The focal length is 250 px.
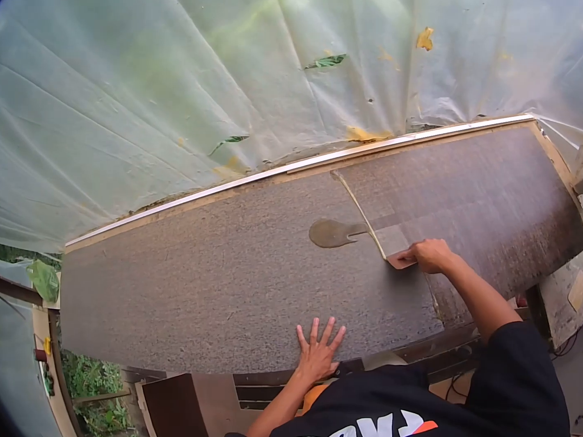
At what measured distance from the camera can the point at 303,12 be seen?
11.99 inches

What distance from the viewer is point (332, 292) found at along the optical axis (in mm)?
625

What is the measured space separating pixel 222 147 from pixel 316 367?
61.9 cm

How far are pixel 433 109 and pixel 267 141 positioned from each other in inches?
21.35

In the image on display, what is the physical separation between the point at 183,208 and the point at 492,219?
101.5 cm

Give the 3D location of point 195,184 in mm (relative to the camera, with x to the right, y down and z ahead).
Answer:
(-336, -112, 821)

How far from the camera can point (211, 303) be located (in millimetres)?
696

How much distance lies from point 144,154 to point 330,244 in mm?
584

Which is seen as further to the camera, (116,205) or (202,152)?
(116,205)

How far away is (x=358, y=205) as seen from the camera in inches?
27.44

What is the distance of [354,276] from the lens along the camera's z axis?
62.7 cm

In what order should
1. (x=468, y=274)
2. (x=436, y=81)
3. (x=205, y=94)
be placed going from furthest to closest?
(x=436, y=81) → (x=205, y=94) → (x=468, y=274)

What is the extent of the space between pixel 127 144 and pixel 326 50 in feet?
1.729

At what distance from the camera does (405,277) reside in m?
0.587

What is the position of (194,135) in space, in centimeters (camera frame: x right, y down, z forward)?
(-25.0, -20.2, 57.6)

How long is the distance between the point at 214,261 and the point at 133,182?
405 millimetres

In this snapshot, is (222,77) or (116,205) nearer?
(222,77)

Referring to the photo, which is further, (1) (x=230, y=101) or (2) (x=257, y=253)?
(2) (x=257, y=253)

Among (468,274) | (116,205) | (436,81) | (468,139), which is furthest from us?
(116,205)

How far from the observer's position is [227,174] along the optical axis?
0.815m

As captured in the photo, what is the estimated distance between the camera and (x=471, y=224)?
22.76 inches

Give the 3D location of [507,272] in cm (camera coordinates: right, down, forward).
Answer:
(58.3, 16.5, 49.5)

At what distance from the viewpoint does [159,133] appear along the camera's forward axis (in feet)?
1.707
